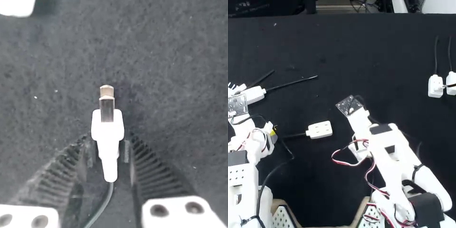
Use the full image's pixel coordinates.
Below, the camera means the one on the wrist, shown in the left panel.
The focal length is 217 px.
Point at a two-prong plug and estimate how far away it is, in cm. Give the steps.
Pixel: (106, 128)
Endpoints: (91, 133), (124, 133)
Size in the image = 124 - 91 = 33 px
True size ≈ 1.6 cm
Depth = focal length × true size / size in the image = 217 × 1.6 / 33 = 10.5 cm
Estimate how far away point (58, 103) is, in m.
0.11
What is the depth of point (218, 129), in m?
0.12
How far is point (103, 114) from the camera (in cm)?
9.8
